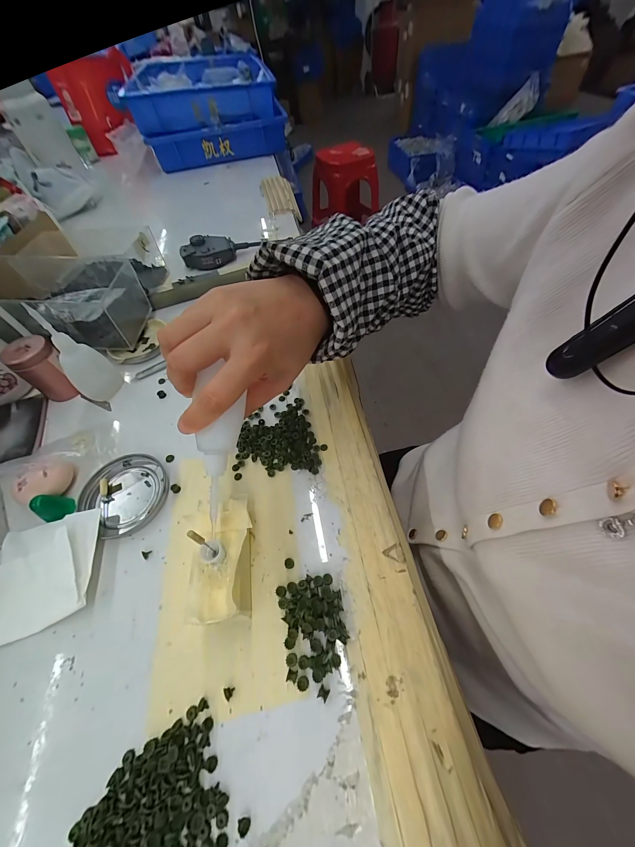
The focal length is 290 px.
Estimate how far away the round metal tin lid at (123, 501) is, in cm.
27.9
